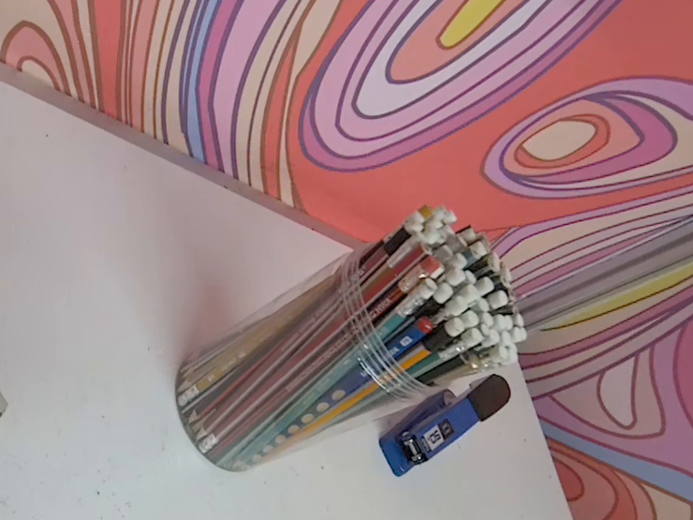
Q1. Which is closest to the camera between point [335, 14] and point [376, 339]?
A1. Point [376, 339] is in front.

Q2. Next, the distance between point [163, 441] and point [245, 80]. A rough figure will do.
A2. Looks like 11 inches.

Q3. For this image, determine the depth of point [273, 146]. A rough figure will do.
A3. Roughly 23 inches.

Q4. Is point [331, 8] less than 8 inches out from the lens?
A4. no

Q5. Depth to point [483, 366], please. A rough figure will do.
A5. 13 inches.

Q6. Pick the farther one: point [163, 441] or point [245, 80].
A6. Point [245, 80] is the farther one.

Q7. What's the length of the vector from point [331, 8] to point [273, 146]? A rough figure will do.
A7. My estimate is 5 inches.

